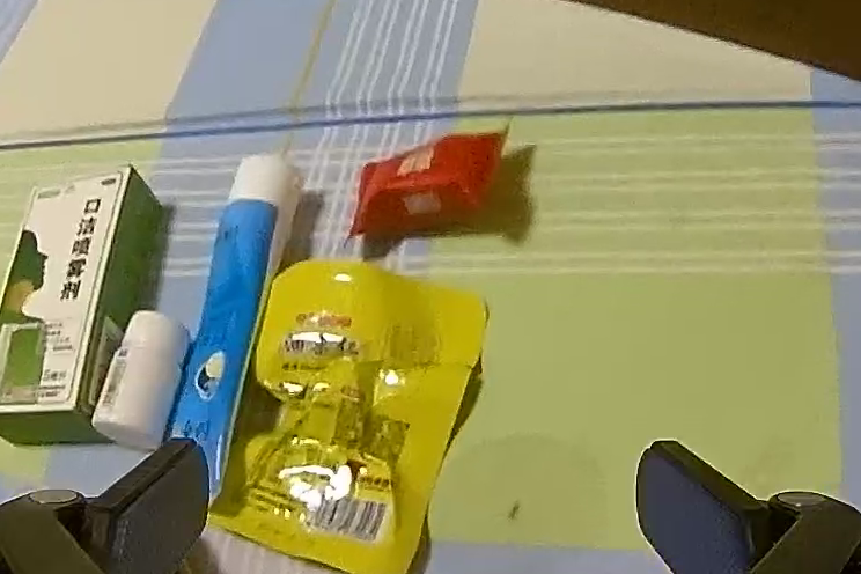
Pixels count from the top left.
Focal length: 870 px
From end to end, how long is the red snack packet at (426, 185) in cm?
Answer:
Roughly 5.6 cm at its longest.
open gripper how much for the yellow packet at (368, 358) in cm?
Answer:
Just about 6.7 cm.
Judging by the image, how wide do you think the red snack packet at (426, 185) is in cm?
Answer:
3.0 cm or so.
Report the depth value at the yellow packet at (368, 358). Report lengths in cm.
Answer:
Somewhere near 29.3 cm.
What length does the yellow packet at (368, 358) have in cm?
Answer:
I make the yellow packet at (368, 358) about 10.3 cm.
How far apart are the red snack packet at (426, 185) and the yellow packet at (368, 358) in real space, point to point in cm?
Answer:
Approximately 6.6 cm.
